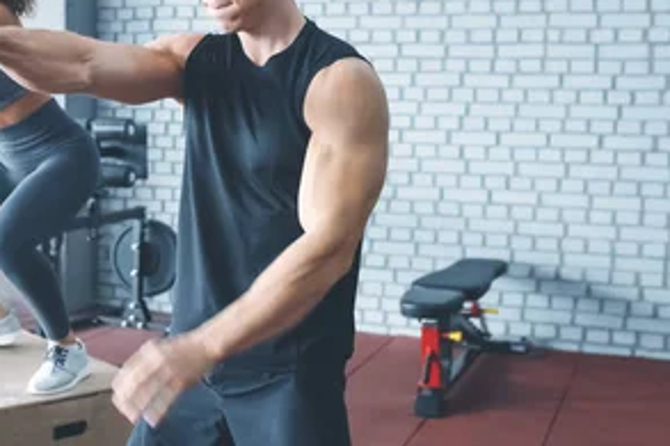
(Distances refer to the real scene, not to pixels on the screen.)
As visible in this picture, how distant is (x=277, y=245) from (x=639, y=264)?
138 inches

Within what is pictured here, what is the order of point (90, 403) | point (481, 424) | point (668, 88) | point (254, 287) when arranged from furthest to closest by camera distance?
point (668, 88) > point (481, 424) > point (90, 403) > point (254, 287)

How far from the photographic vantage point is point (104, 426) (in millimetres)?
2511

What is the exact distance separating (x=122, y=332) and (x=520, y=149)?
209 centimetres

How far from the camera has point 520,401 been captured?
434 cm

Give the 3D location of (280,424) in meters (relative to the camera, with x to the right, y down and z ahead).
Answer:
(-0.09, 0.32, 1.75)

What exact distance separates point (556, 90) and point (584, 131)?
22 centimetres

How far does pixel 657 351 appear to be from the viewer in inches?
197

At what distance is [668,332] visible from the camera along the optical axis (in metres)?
4.99

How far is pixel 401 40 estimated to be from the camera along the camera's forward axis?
5119 millimetres

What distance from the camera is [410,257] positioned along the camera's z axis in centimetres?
525

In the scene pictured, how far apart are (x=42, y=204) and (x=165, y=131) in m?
2.75

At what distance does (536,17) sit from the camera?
4944 mm

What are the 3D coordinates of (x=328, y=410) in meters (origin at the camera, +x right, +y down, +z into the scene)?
(-0.01, 0.30, 1.77)

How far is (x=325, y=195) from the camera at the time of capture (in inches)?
64.3

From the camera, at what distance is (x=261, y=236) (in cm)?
179

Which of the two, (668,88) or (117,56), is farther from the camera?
(668,88)

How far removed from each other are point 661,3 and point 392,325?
195cm

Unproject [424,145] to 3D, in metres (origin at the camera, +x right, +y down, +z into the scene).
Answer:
(0.42, -0.37, 5.16)

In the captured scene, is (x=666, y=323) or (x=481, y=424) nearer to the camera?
(x=481, y=424)

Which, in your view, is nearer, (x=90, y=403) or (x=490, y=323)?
(x=90, y=403)

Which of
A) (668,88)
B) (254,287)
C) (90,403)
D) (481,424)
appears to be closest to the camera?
(254,287)

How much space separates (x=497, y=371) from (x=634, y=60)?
59.5 inches
